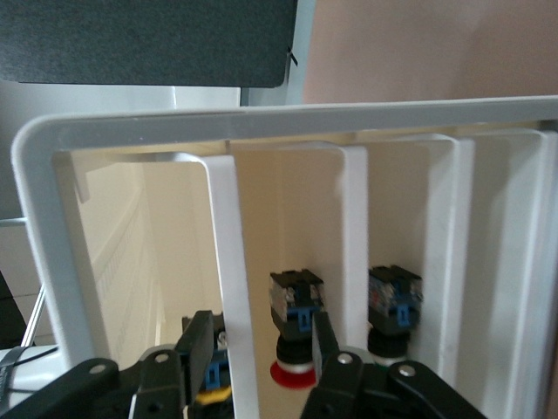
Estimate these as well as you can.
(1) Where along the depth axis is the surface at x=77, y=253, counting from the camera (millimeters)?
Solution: Roughly 129mm.
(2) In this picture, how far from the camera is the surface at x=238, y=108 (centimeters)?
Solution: Roughly 13.5cm.
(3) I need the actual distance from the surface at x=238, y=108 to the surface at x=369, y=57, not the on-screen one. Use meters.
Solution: Roughly 0.342m.
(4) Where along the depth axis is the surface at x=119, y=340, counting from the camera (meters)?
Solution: Roughly 0.193m.
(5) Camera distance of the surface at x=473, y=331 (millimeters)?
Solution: Roughly 270mm.
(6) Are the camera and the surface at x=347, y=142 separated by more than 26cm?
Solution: No.
